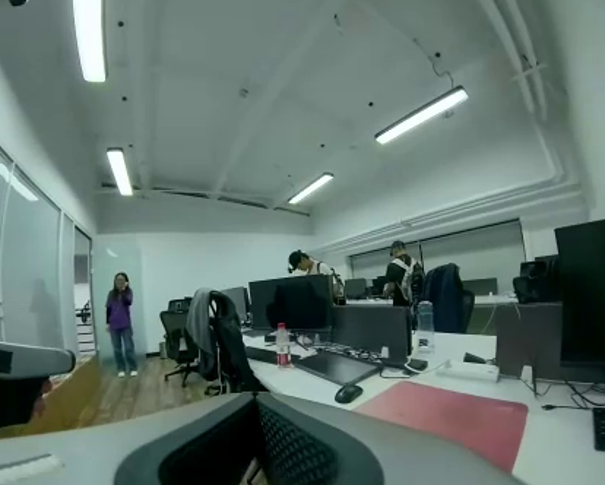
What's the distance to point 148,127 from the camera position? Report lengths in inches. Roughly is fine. 102 in.
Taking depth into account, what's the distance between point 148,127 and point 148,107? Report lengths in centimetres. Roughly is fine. 41 cm.
